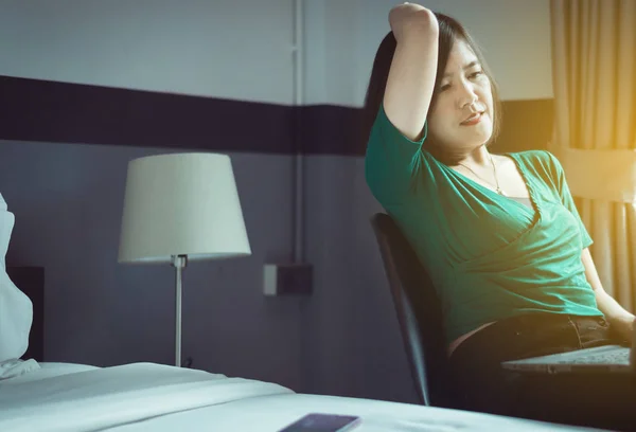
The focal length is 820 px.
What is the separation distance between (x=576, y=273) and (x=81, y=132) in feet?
5.02

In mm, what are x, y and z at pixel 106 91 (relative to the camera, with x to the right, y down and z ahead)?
(-672, -396, 2605)

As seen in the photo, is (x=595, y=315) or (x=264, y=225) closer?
(x=595, y=315)

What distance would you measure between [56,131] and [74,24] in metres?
0.34

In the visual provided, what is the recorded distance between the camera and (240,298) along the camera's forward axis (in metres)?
2.88

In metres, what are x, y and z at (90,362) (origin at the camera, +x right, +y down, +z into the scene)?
(-0.71, 0.46, 2.55)

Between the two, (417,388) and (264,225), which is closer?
(417,388)

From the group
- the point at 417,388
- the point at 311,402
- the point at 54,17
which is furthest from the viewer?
the point at 54,17

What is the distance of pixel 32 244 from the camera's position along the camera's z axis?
244cm

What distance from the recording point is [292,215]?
9.87 ft

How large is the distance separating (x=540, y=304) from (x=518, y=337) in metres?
0.10

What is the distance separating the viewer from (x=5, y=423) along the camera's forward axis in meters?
1.30

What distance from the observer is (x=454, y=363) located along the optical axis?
2.18m

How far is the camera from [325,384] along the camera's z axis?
2.91 metres

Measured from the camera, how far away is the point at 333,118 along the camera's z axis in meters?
2.94

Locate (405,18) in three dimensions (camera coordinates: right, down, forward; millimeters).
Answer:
(257, -582, 2410)

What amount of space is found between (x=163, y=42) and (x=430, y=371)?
1.42 meters

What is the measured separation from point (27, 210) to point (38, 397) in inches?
40.3

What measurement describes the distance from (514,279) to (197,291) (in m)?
1.11

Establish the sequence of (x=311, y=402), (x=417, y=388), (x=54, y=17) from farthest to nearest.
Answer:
(x=54, y=17), (x=417, y=388), (x=311, y=402)

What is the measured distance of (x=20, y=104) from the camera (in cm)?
244

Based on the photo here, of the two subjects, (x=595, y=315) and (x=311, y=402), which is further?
(x=595, y=315)

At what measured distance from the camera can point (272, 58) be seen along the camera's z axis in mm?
2957
